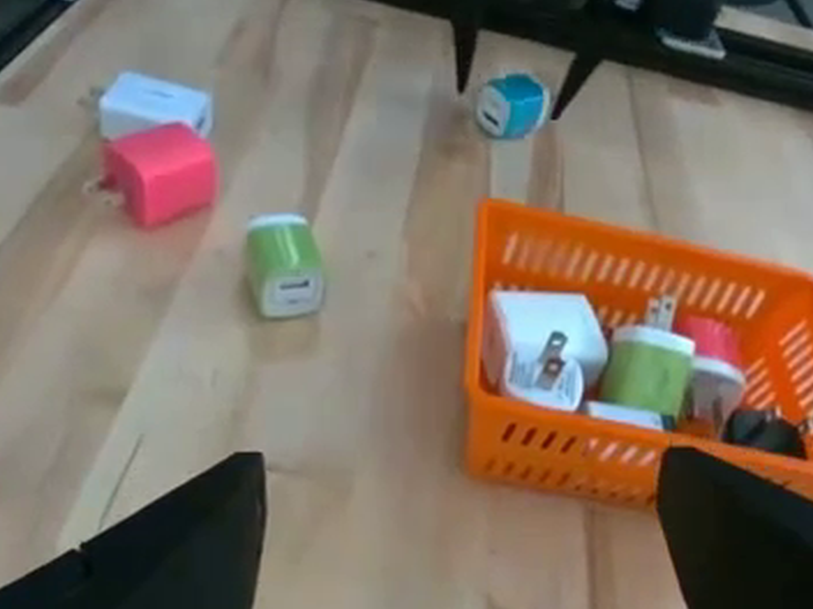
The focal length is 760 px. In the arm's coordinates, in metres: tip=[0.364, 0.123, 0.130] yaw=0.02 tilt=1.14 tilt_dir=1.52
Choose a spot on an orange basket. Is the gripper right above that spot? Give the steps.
Orange basket: pixel (539, 448)
Going straight down, the gripper lands: below the picture
Offset right in the picture: about 0.051 m
Offset up in the picture: about 0.100 m
Picture right, in the arm's axes = (cos(yaw), sin(yaw)) = (cos(0.02), sin(0.02)) = (1.000, 0.020)
Picture up, in the arm's axes = (-sin(yaw), cos(yaw)) = (-0.020, 1.000)
Move = offset right * picture right + offset up * picture up = 0.051 * (1.000, 0.020) + 0.100 * (-0.020, 1.000) = (0.049, 0.101) m
Goal = tip + move = (0.364, 0.123) + (0.049, 0.101) = (0.413, 0.224) m
Distance to move = sqrt(0.049^2 + 0.101^2) = 0.112 m
Lined up (within 0.02 m)? 0.112 >= 0.02, so no
